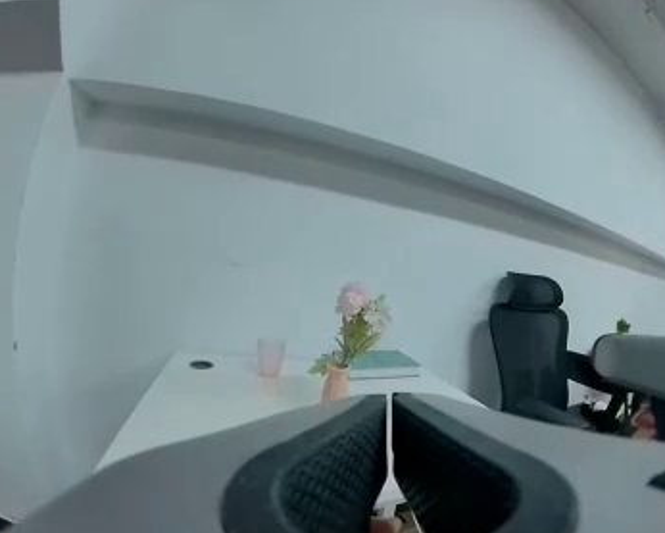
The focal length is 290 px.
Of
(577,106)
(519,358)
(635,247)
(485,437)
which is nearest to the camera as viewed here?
(485,437)

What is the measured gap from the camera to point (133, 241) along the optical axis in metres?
0.822

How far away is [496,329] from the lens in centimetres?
102.5

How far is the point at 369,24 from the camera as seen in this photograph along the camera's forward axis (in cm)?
80.7

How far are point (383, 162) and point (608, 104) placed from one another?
182.5cm

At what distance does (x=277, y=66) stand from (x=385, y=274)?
0.763 meters

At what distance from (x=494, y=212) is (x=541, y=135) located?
44.1 cm

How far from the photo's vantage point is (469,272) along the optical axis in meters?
1.119

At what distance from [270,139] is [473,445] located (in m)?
0.991

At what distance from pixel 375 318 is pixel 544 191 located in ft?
3.489

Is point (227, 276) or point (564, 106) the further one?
point (564, 106)

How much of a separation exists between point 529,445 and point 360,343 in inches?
20.51

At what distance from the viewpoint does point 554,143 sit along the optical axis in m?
1.066

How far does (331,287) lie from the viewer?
3.206ft

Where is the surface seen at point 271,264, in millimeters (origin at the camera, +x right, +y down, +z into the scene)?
(-193, -5, 928)

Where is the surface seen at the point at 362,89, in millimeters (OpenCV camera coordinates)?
(79, -556, 814)

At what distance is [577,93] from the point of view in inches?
44.91

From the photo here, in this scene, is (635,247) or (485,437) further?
(635,247)

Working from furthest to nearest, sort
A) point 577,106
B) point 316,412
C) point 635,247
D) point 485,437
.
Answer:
1. point 635,247
2. point 577,106
3. point 316,412
4. point 485,437

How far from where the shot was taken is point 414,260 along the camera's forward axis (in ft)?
3.447

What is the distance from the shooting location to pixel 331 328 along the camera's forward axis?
3.224ft

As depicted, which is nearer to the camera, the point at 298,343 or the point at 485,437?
the point at 485,437

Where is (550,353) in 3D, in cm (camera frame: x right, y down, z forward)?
(96.8, 41.5, 106.4)
